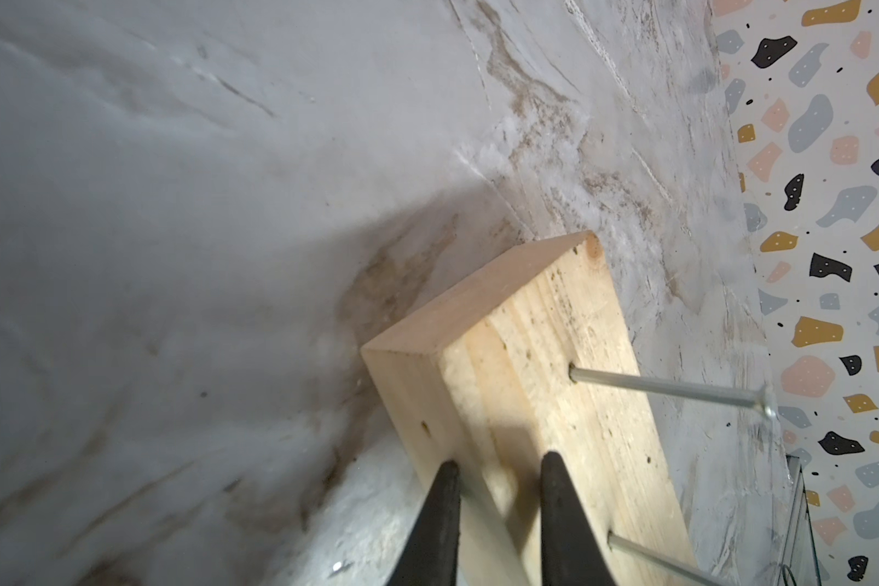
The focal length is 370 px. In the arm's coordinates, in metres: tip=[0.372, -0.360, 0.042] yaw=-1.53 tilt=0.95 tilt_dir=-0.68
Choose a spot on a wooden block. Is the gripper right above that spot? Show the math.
Wooden block: pixel (482, 398)
Spot straight below the gripper: (485, 480)
Offset right in the picture ≈ -0.012 m
Offset up in the picture ≈ 0.022 m
Picture right, in the arm's axes = (cos(yaw), sin(yaw)) = (cos(-1.53), sin(-1.53)) = (0.041, -0.999)
Picture up, in the arm's axes = (-sin(yaw), cos(yaw)) = (0.999, 0.041)
Move = offset right × picture right + offset up × picture up = -0.012 × (0.041, -0.999) + 0.022 × (0.999, 0.041) = (0.021, 0.013) m
Goal = tip + move = (0.372, -0.360) + (0.021, 0.013) = (0.393, -0.347) m
Distance to move = √(0.021² + 0.013²) = 0.025 m
Lined up (within 0.02 m)? 0.025 ≥ 0.02, so no
